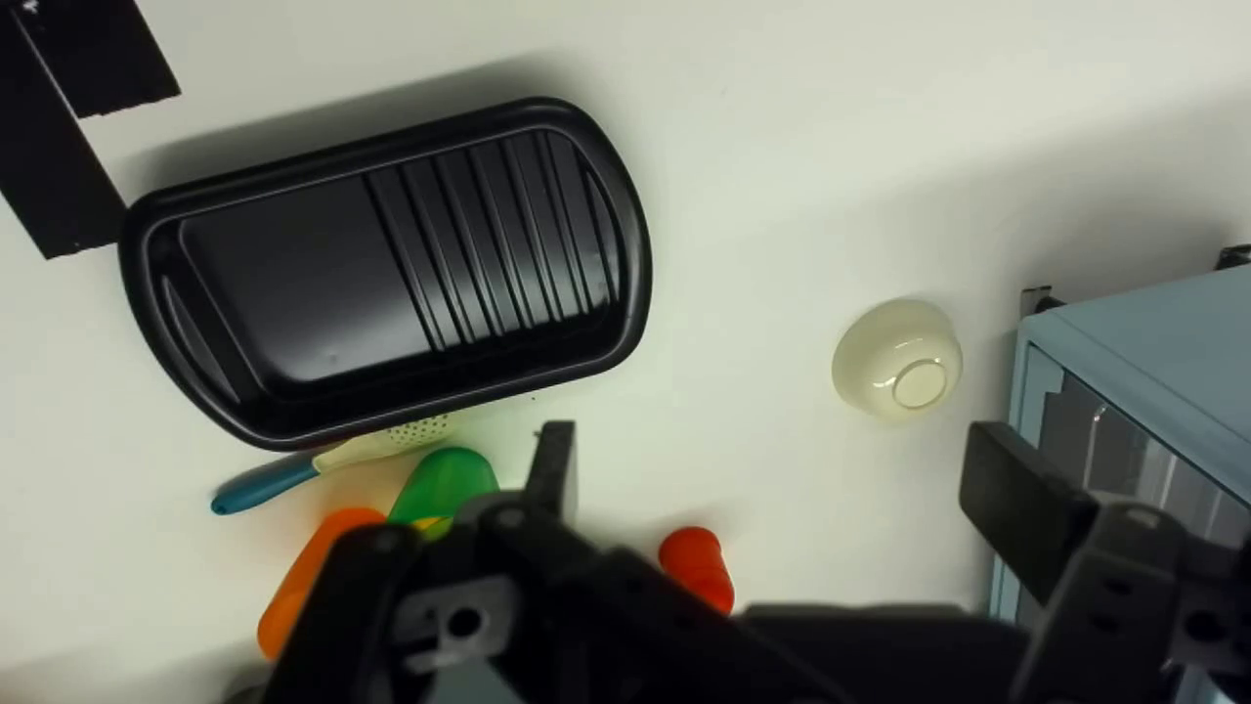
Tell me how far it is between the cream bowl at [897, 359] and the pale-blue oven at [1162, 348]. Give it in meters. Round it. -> About 0.13 m apart.
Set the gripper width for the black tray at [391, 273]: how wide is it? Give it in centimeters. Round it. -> It measures about 15 cm.
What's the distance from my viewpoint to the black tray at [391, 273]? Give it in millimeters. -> Roughly 390 mm from the viewpoint.
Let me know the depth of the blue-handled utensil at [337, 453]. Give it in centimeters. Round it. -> 43 cm or so.
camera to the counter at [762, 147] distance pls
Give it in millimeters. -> The depth is 389 mm.
